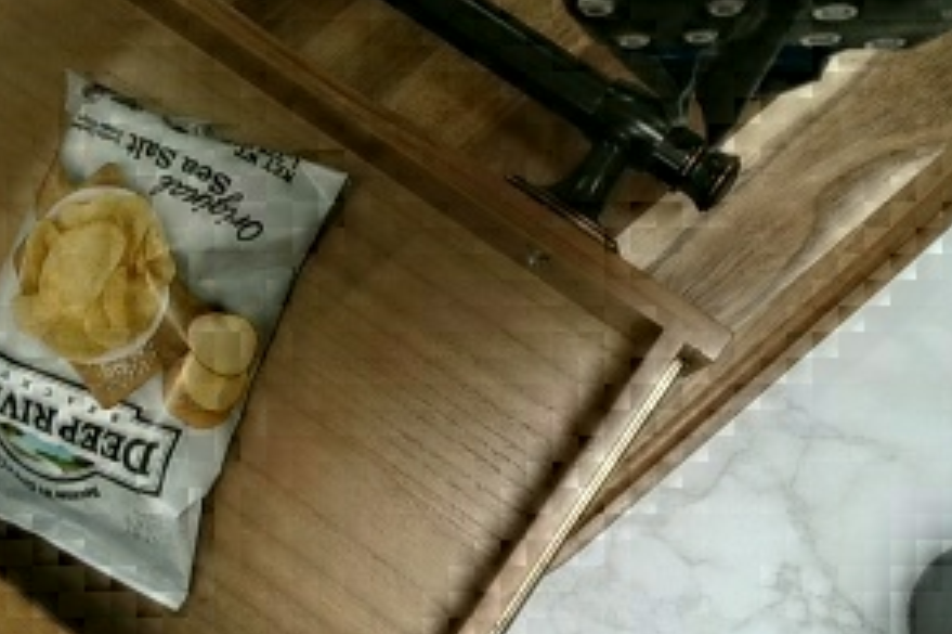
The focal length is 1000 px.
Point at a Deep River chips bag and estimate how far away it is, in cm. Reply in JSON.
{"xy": [79, 434], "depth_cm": 39.1}
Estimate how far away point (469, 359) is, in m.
0.419
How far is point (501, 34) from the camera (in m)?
0.383
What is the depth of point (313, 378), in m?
0.422
